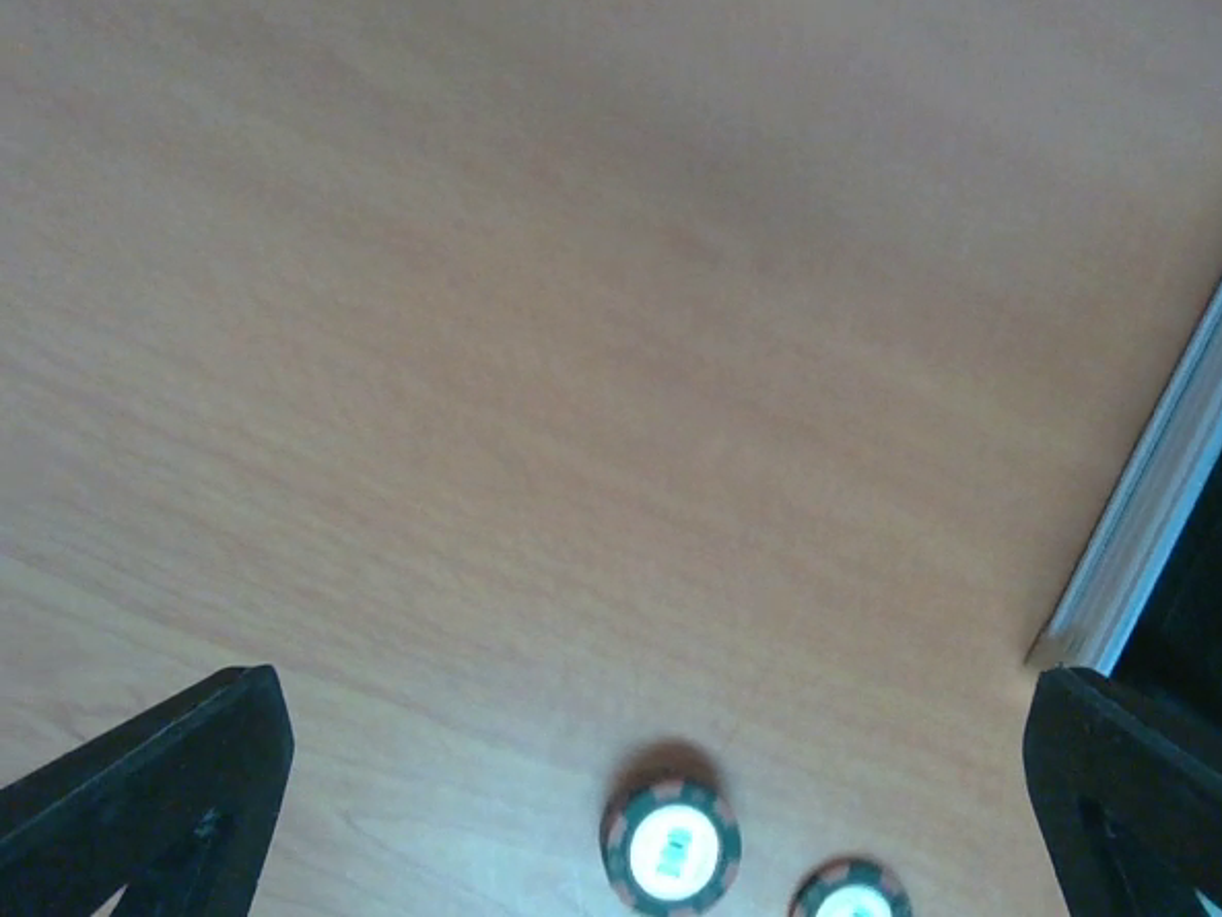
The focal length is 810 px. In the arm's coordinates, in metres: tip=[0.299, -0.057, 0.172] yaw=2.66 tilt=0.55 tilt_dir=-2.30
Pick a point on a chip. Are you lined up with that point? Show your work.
Chip: at (670, 839)
Going straight down, the gripper lands at: (582, 586)
Gap right in the image ≈ 0.025 m
Gap up in the image ≈ -0.072 m
Image right, in the arm's axes = (cos(yaw), sin(yaw)) = (cos(2.66), sin(2.66)) = (-0.886, 0.463)
Image up, in the arm's axes = (-sin(yaw), cos(yaw)) = (-0.463, -0.886)
Move = gap right · image right + gap up · image up = 0.025 · (-0.886, 0.463) + (-0.072) · (-0.463, -0.886) = (0.011, 0.075) m
New position = tip + move = (0.299, -0.057) + (0.011, 0.075) = (0.310, 0.018) m
Distance to move = √(0.011² + 0.075²) = 0.076 m
Lined up (within 0.02 m)? 0.076 ≥ 0.02, so no
